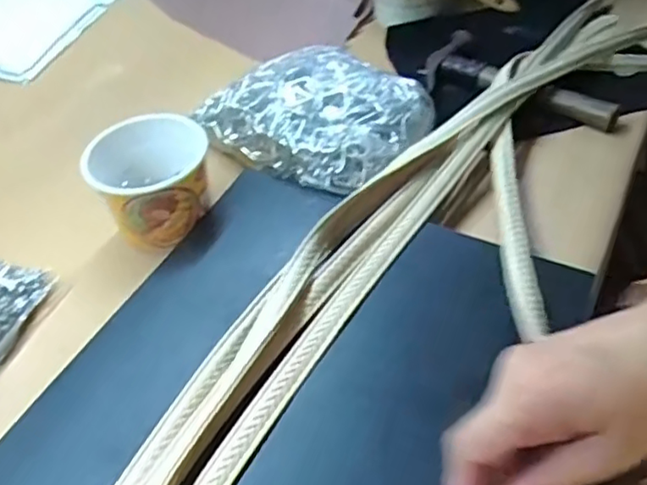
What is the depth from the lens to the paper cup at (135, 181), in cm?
50.9
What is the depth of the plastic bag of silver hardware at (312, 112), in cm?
56.9
